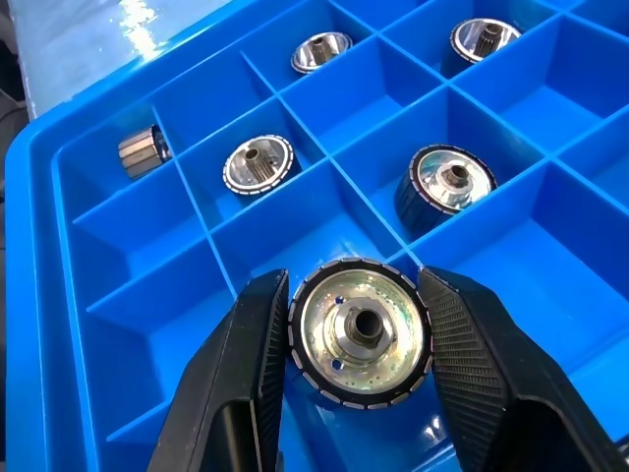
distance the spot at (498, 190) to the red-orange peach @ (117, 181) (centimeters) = not in view
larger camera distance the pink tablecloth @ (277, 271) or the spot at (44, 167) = not in this picture
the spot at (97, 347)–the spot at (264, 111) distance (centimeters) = 11.5
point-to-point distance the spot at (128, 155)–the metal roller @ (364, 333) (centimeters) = 14.7
